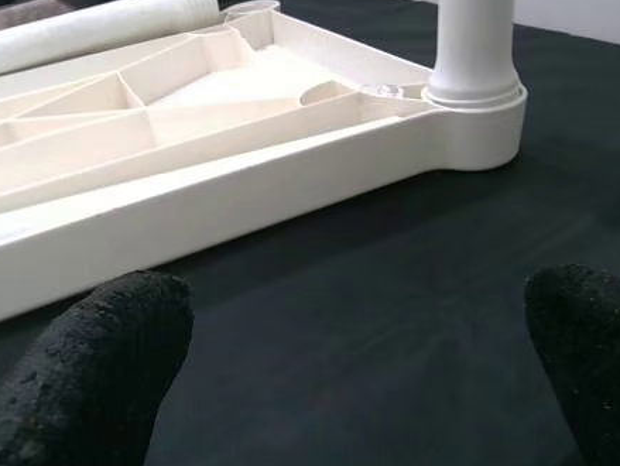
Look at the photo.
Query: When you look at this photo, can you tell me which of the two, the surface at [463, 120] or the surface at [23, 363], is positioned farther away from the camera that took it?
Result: The surface at [463, 120].
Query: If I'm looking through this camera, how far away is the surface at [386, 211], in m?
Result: 0.284 metres.
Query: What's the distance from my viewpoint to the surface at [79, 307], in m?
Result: 0.079 metres.
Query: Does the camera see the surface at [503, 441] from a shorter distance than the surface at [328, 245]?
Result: Yes.
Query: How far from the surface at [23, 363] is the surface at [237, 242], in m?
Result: 0.211 metres.
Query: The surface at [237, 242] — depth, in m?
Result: 0.277 metres.
